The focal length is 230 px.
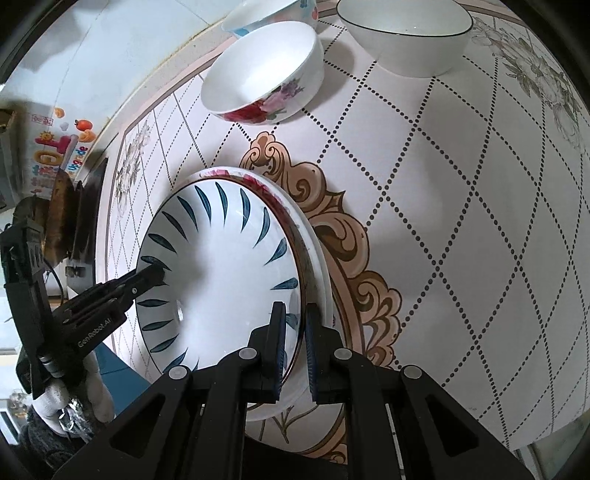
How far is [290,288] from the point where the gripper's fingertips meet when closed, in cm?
1.7

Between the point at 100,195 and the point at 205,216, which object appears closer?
the point at 205,216

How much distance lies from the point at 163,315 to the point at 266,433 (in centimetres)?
15.0

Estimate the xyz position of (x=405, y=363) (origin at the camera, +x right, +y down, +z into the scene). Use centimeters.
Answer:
(7.5, 7.6, 12.7)

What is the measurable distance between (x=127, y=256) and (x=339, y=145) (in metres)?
0.34

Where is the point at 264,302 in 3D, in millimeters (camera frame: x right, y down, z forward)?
(-20, 35, 150)

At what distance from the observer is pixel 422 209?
129 millimetres

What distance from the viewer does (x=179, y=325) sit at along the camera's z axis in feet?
0.59

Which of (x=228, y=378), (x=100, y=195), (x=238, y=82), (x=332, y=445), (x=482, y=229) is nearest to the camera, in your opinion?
(x=228, y=378)

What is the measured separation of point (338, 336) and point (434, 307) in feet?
0.25

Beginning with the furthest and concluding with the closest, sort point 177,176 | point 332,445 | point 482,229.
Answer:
point 177,176 → point 332,445 → point 482,229

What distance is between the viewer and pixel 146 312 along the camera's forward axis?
174 millimetres

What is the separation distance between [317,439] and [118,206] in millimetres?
471

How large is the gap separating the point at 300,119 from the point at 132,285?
197 millimetres

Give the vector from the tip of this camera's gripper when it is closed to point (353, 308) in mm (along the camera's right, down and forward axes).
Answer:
(39, 2, 17)

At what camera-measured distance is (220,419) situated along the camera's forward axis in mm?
47

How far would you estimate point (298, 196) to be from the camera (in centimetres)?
16.8

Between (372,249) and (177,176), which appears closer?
(372,249)

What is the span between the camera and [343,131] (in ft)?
0.51

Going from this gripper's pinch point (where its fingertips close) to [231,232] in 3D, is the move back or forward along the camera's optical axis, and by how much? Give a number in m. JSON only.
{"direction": "forward", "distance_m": 0.032}

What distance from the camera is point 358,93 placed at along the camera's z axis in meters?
0.15

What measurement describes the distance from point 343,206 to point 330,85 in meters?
0.12

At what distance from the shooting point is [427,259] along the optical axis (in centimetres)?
12.7

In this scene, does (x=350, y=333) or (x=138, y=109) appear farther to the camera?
(x=138, y=109)

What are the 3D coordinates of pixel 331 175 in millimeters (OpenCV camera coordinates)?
(27, -54, 157)

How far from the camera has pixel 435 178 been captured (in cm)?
12.5

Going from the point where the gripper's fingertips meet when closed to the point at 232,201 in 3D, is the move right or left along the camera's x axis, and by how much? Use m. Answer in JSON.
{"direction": "left", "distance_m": 0.043}
